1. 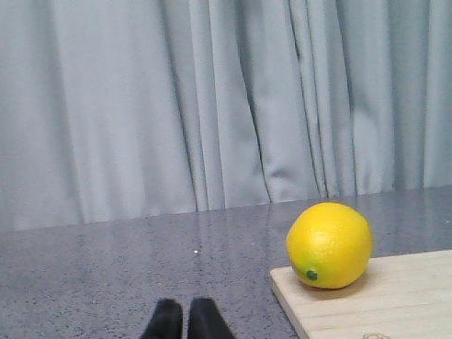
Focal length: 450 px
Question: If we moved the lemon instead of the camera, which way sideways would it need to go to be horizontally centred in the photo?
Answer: Left

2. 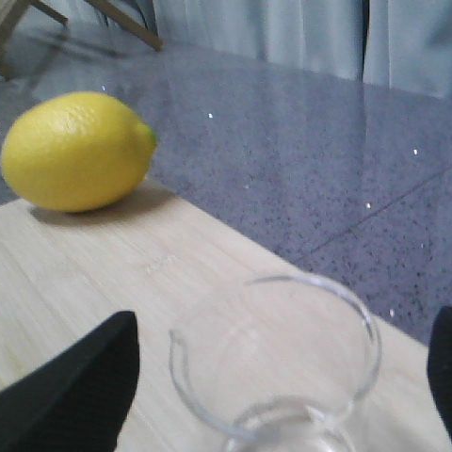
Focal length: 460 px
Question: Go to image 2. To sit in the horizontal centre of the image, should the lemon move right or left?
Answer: Right

